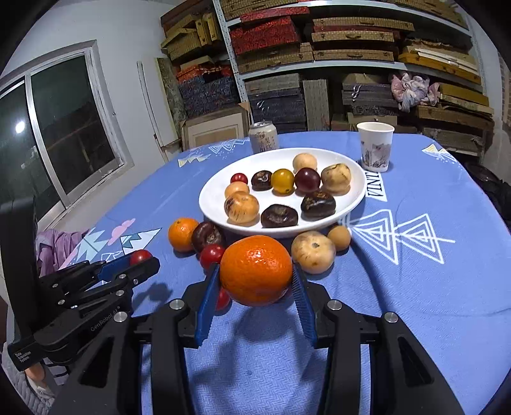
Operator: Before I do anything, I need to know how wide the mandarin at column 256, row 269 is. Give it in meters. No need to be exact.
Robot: 0.04 meters
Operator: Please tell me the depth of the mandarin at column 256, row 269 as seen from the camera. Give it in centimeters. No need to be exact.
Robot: 10 centimeters
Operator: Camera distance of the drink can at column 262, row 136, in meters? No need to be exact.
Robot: 0.40 meters
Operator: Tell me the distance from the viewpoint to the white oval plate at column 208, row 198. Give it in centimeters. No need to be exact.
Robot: 30 centimeters
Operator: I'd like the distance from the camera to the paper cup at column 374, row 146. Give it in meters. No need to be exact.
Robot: 0.28 meters
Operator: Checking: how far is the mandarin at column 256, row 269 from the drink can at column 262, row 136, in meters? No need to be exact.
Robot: 0.36 meters
